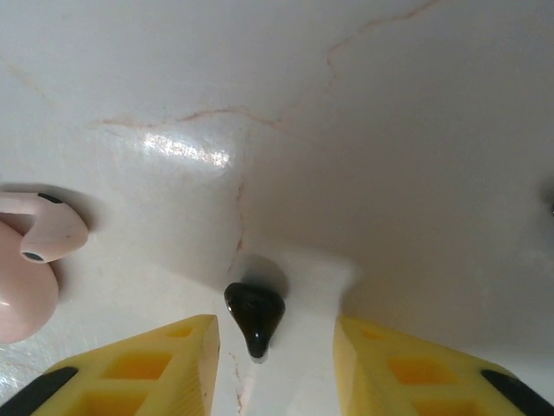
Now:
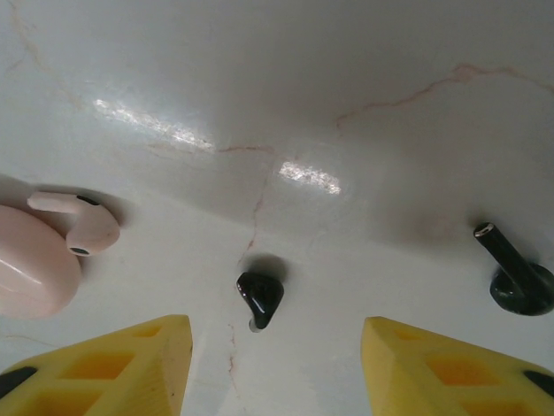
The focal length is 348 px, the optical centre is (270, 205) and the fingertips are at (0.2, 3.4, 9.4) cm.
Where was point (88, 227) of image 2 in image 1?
[45, 229]
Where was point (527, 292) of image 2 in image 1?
out of view
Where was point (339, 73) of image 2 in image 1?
out of view
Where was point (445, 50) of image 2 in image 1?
out of view
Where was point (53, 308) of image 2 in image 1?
[27, 330]
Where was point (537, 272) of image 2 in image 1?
out of view
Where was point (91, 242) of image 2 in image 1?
[46, 245]
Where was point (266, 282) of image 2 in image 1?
[260, 296]
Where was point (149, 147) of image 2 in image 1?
[104, 124]
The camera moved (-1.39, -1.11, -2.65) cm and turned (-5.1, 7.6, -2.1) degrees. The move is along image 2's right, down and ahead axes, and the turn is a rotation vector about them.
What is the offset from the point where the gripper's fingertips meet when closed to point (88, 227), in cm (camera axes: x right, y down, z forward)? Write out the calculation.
In image 1: (45, 229)
Lens distortion: small
Corrected for the turn = (45, 229) rotated by (5.1, -7.6, 2.1) degrees = (-27, 189)
Parallax in x = -27 - 88 = -115 px
Pixels from centre = -27 - 270 = -297 px
Depth = (focal length * move right - pixels from centre * move ahead) / parallax = (348 * (-1.39) - (-297) * (-2.65)) / (-115) = (-483.72 - 787.05) / (-115) = -1270.77 / (-115) = 11.1 cm
Right of the camera = (x - centre x) * depth / focal length = (88 - 270) * 11.1 / 348 = -5.8 cm
Down from the camera = (y - centre y) * depth / focal length = (227 - 205) * 11.1 / 348 = 0.7 cm
From the fingertips = (right, down, depth) - fingertips = (-5.8, 0.7, 11.1) - (0.2, 3.4, 9.4) = (-6.0, -2.7, 1.7) cm
Between the fingers? no
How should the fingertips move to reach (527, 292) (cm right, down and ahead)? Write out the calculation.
In image 1: out of view, so can't triangulate
Estimated depth ≈ 9.6 cm
Right of the camera = (x - centre x) * depth / focal length = (527 - 270) * 9.6 / 348 = 7.1 cm
Down from the camera = (y - centre y) * depth / focal length = (292 - 205) * 9.6 / 348 = 2.4 cm
From the fingertips = (right, down, depth) - fingertips = (7.1, 2.4, 9.6) - (0.2, 3.4, 9.4) = (6.9, -1.0, 0.2) cm
Between the fingers? no
